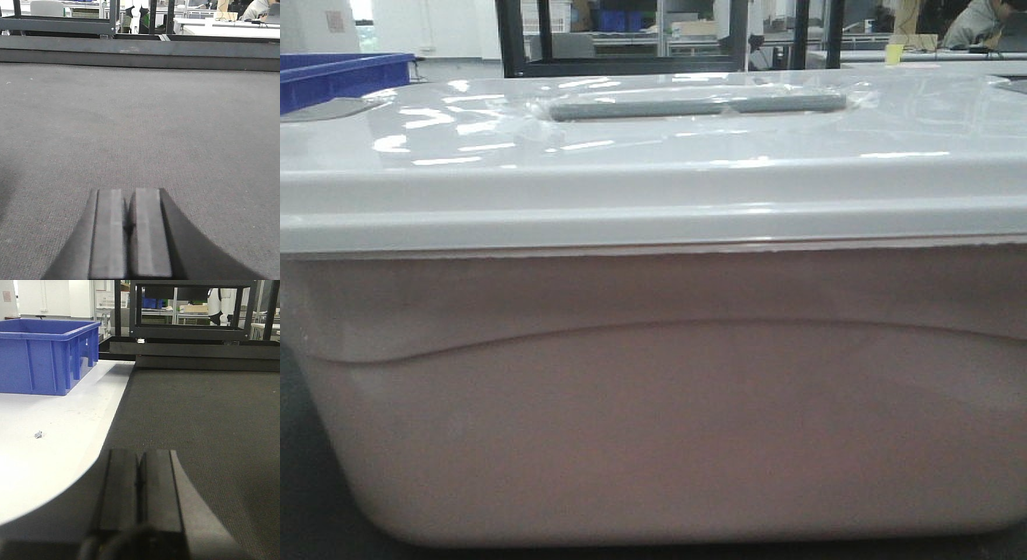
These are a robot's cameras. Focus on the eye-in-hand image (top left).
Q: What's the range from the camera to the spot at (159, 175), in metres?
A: 0.381 m
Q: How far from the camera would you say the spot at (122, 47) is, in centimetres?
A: 85.8 cm
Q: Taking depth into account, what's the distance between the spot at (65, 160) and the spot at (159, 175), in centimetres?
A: 13.2 cm
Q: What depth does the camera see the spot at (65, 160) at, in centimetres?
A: 40.2 cm
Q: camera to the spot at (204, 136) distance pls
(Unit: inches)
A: 19.2 in
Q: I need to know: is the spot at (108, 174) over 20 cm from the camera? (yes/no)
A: yes
